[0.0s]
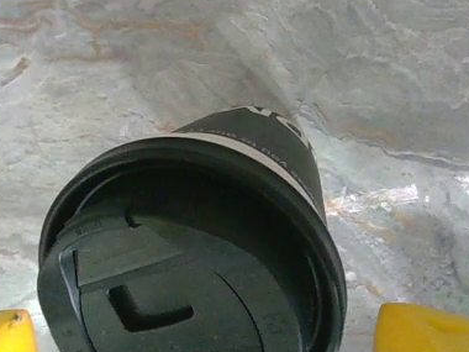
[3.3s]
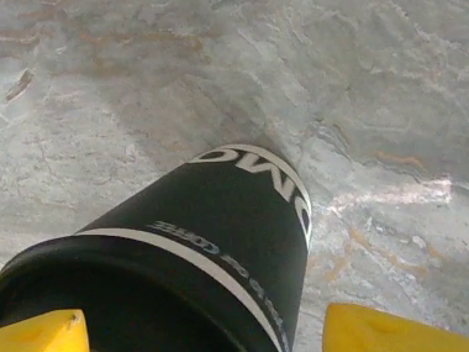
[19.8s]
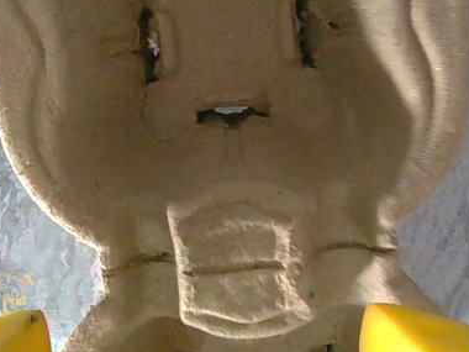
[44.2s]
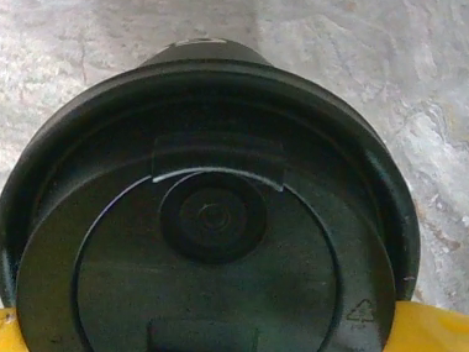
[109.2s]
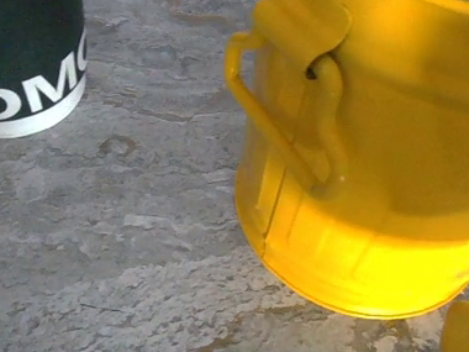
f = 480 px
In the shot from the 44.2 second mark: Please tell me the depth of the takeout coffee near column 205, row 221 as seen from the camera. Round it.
0.08 meters
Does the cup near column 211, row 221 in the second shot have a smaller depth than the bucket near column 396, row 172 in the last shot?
No
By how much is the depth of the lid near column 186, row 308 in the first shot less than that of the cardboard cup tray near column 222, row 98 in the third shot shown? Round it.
0.03 meters
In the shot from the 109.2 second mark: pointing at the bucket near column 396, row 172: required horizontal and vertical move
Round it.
Right 0.04 meters and up 0.03 meters
